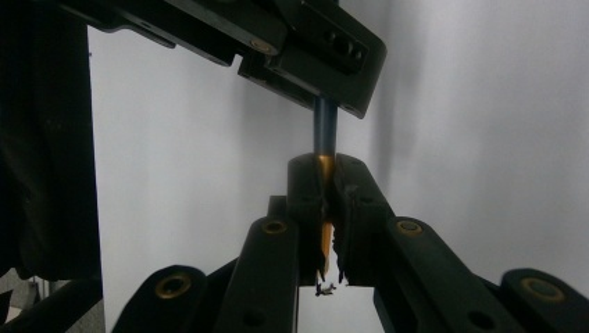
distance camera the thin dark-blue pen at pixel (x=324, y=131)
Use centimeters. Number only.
8.6
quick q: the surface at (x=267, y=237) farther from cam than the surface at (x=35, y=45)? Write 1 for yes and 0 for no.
0
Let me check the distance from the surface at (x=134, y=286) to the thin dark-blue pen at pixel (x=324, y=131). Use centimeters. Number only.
20.3
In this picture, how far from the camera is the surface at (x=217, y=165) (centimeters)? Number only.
18.7
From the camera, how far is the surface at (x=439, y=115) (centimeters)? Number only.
15.5
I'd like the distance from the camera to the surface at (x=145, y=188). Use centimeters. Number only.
20.1
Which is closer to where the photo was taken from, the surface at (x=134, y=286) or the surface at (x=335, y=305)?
surface at (x=335, y=305)
